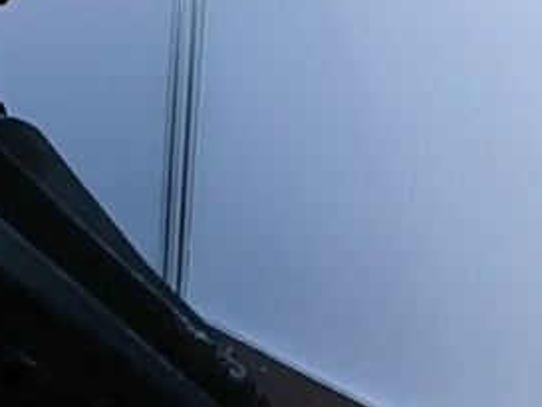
The spot at pixel (390,261) nearer to the lens than the spot at pixel (511,245)? Return JSON.
Answer:
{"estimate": false}
The spot at pixel (267,282) nearer to the lens than the spot at pixel (469,26)? Return JSON.
Answer:
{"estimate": false}
The spot at pixel (374,126) nearer to the lens than the spot at pixel (137,38)? Return JSON.
Answer:
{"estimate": true}
Depth estimate for the spot at pixel (384,324), please. Use cm. Return JSON.
Answer:
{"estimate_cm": 71.0}
